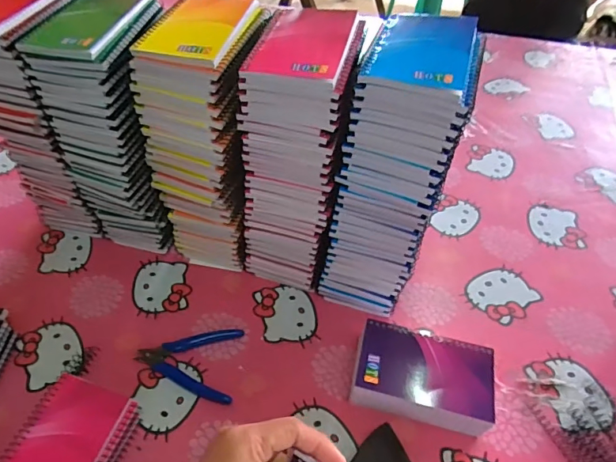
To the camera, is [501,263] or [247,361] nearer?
[247,361]

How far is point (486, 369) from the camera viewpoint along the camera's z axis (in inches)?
18.28

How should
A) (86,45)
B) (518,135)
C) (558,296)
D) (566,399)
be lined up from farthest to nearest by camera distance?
(518,135), (558,296), (566,399), (86,45)

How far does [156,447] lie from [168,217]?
0.260 m

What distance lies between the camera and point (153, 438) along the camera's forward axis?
0.442m

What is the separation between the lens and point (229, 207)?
0.516 metres

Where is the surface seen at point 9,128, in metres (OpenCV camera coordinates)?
(-0.351, -0.120, 0.506)

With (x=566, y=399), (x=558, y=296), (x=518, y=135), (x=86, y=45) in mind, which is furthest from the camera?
(x=518, y=135)

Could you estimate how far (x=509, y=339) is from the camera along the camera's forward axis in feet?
1.783

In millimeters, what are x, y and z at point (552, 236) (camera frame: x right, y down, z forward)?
(337, 9, 659)

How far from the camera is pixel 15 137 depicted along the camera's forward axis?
0.517 meters

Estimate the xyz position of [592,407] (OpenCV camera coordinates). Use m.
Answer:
(0.293, 0.184, 0.490)

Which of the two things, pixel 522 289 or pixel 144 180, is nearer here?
pixel 144 180

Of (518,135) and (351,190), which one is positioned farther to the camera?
(518,135)

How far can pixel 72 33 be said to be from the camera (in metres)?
0.413

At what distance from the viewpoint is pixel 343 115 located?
0.403m

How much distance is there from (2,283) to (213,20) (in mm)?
427

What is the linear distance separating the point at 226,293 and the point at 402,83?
0.329m

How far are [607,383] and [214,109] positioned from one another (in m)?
0.504

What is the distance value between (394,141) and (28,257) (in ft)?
1.659

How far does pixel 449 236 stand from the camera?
65.0 cm

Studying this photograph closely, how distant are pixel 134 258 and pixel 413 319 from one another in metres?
0.371

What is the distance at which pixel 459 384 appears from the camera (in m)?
0.457
